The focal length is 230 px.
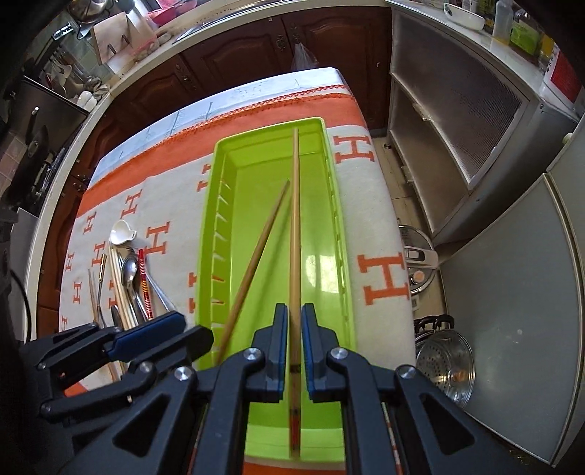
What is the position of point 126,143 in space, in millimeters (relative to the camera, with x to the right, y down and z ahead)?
(-423, -274, 399)

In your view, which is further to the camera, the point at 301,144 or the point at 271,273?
the point at 301,144

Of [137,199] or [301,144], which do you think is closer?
[301,144]

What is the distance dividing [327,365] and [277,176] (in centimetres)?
20.5

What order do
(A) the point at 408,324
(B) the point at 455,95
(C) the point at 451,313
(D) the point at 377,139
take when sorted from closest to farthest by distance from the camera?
1. (A) the point at 408,324
2. (B) the point at 455,95
3. (C) the point at 451,313
4. (D) the point at 377,139

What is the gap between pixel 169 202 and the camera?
26.9cm

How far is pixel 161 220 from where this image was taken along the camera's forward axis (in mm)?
263

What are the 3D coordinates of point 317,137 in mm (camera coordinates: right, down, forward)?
(25, -121, 214)

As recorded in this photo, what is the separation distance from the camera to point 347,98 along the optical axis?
0.263 meters

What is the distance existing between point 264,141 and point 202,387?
0.228 meters

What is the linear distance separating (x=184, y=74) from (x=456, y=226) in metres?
1.068

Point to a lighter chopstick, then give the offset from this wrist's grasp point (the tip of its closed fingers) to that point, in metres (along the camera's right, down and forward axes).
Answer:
[295, 226], offset (0.000, -0.052, 0.005)

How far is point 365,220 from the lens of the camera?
0.201 m

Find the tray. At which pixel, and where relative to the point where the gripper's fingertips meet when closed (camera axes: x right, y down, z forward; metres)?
(321, 234), offset (0.025, -0.053, 0.074)

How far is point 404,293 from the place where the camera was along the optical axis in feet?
0.573

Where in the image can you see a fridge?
(519,292)

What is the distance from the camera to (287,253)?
206 mm

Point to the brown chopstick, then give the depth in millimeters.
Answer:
(256, 263), 205 millimeters

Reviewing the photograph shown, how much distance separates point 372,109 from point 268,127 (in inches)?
35.21

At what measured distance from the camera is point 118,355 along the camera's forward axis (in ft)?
0.298

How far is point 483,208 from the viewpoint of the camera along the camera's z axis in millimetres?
415
